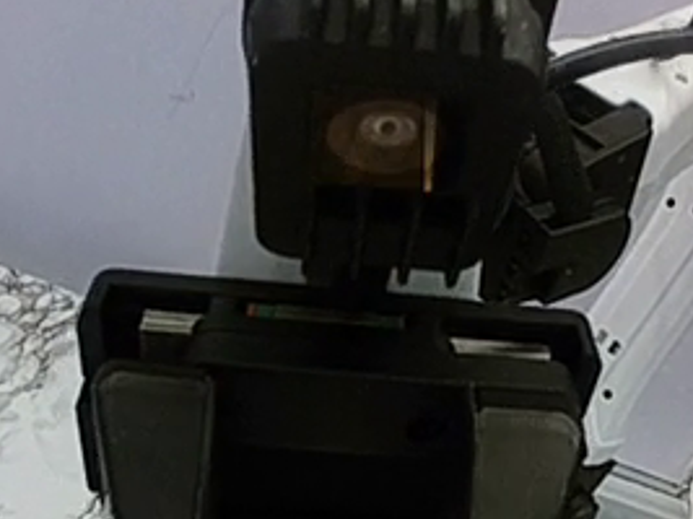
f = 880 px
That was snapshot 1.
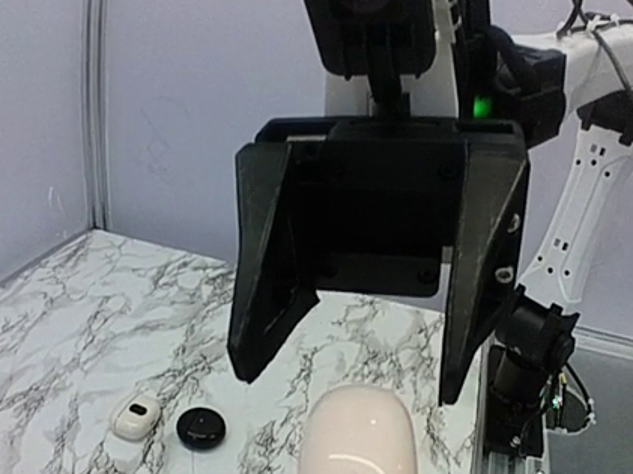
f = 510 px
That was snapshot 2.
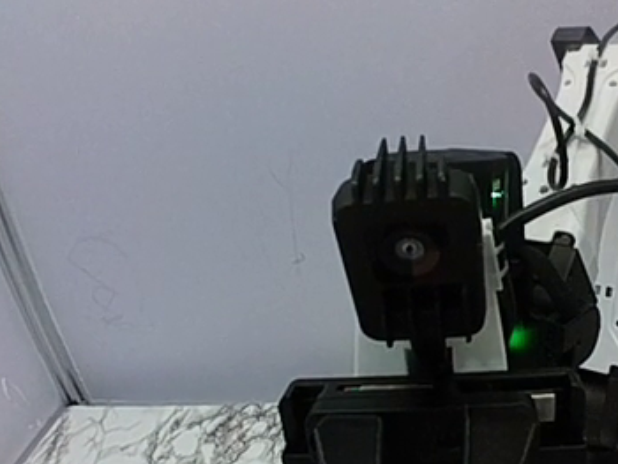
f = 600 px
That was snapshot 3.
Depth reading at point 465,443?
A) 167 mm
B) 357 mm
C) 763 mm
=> A
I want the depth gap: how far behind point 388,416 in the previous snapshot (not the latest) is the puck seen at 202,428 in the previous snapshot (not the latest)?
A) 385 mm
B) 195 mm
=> A
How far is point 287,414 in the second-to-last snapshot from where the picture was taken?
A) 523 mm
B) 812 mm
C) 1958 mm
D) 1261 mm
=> A
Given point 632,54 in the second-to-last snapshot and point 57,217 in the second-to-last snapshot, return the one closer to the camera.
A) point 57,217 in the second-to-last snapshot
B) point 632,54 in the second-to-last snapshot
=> B
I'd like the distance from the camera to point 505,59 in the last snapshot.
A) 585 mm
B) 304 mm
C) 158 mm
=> A
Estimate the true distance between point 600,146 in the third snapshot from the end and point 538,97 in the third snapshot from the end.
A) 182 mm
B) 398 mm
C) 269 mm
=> A
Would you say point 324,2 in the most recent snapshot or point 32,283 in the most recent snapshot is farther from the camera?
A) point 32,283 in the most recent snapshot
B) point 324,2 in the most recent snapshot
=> A
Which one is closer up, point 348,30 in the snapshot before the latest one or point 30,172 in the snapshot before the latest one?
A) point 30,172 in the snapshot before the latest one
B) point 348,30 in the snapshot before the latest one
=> B
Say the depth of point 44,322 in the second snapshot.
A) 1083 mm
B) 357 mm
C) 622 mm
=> C
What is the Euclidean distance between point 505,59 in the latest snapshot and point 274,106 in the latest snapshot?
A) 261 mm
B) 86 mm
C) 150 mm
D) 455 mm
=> A
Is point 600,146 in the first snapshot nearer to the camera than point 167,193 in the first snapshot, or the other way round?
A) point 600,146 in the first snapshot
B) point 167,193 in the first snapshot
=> A
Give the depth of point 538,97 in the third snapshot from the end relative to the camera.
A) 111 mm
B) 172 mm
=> A
